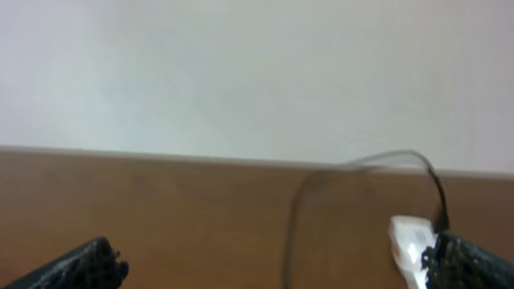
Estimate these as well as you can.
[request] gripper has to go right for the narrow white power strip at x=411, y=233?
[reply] Yes
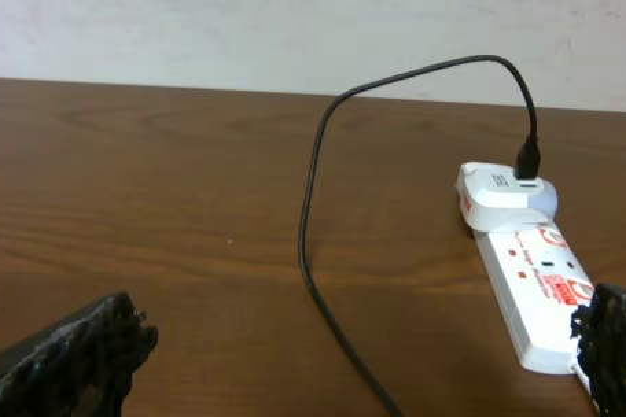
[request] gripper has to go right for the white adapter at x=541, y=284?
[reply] Yes
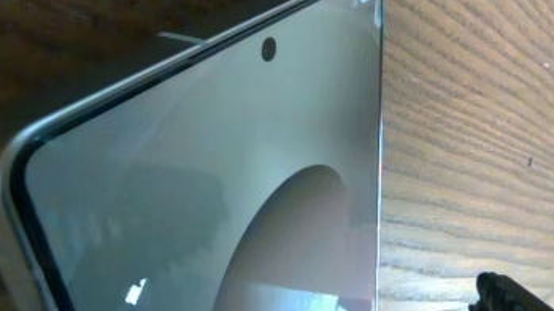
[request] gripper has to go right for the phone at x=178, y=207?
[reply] No
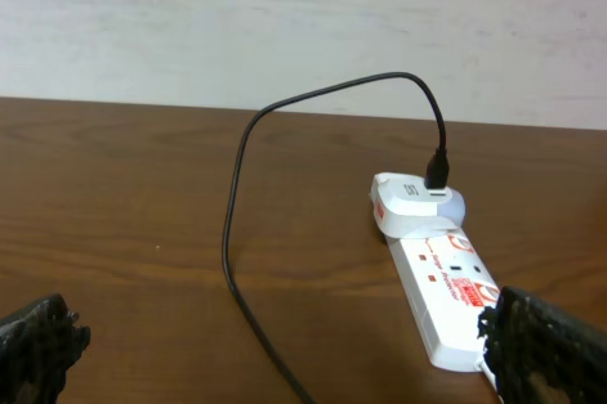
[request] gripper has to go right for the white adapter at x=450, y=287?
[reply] Yes
